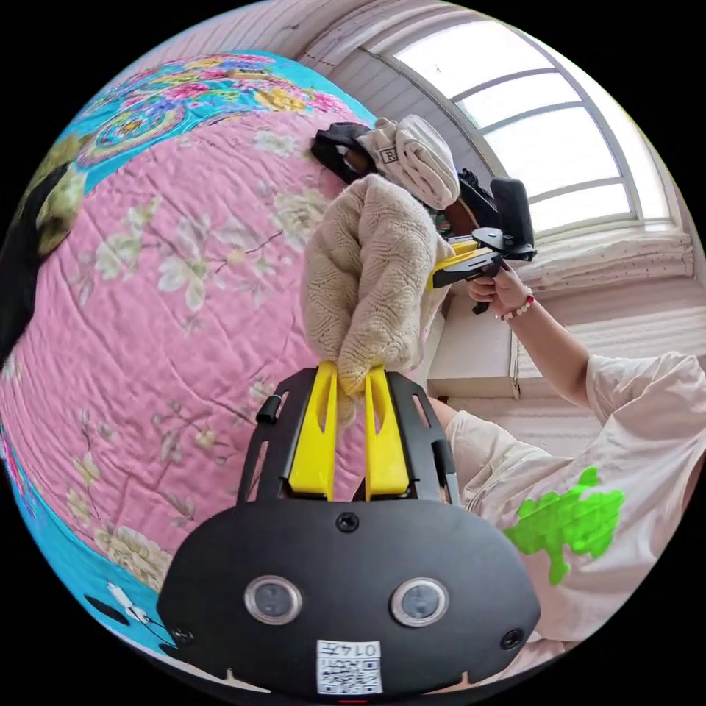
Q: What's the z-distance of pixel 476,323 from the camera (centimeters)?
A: 166.6 centimeters
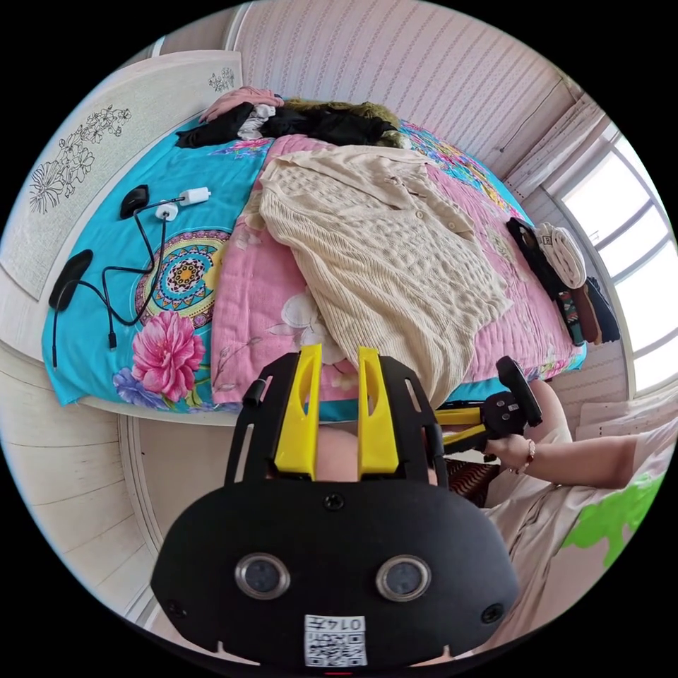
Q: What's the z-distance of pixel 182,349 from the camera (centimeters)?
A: 22.0 centimeters
